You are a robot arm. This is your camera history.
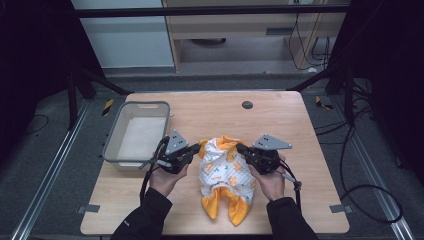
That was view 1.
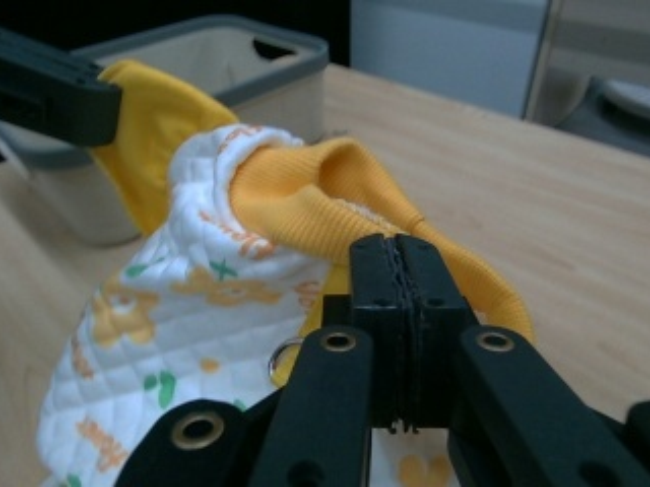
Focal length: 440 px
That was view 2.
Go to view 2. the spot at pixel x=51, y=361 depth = 268 mm
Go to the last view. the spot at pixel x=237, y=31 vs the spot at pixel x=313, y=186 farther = the spot at pixel x=237, y=31
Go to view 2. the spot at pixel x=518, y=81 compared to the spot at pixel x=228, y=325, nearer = the spot at pixel x=228, y=325
